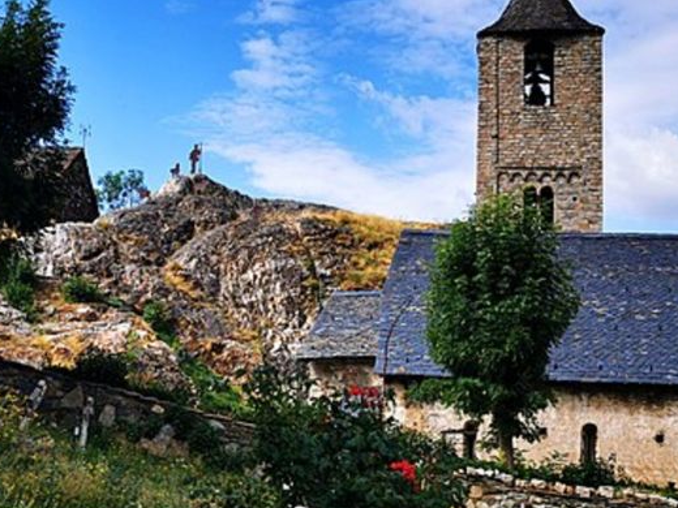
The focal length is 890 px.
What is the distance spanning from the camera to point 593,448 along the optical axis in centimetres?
2213

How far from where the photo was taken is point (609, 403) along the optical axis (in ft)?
72.3

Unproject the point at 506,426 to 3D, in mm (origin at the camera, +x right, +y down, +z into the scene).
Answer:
(3576, 3689, 18847)

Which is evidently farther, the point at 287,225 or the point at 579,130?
the point at 287,225

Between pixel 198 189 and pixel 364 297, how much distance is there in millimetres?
13238

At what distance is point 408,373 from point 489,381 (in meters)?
4.47

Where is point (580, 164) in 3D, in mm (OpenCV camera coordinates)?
(8524, -3132, 31600)

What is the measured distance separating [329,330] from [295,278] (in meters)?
8.98

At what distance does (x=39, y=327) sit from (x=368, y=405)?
68.2 feet

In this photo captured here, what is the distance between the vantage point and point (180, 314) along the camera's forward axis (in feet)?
104

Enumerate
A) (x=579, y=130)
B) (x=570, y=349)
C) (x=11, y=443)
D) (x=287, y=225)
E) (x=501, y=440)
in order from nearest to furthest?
(x=11, y=443)
(x=501, y=440)
(x=570, y=349)
(x=579, y=130)
(x=287, y=225)

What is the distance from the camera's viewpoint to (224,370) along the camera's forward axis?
2987cm

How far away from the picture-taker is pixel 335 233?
38468 mm

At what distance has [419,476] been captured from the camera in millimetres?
6478

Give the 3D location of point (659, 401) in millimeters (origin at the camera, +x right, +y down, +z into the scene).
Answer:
(7866, 3640, 21741)

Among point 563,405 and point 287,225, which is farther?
point 287,225

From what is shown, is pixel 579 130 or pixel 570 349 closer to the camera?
pixel 570 349

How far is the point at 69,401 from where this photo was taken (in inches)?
708

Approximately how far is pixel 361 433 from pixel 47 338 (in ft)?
66.5

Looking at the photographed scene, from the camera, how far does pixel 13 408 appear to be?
43.4 ft

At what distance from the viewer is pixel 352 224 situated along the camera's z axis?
1562 inches

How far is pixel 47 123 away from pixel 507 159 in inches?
735

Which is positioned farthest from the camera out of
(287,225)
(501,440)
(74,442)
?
(287,225)
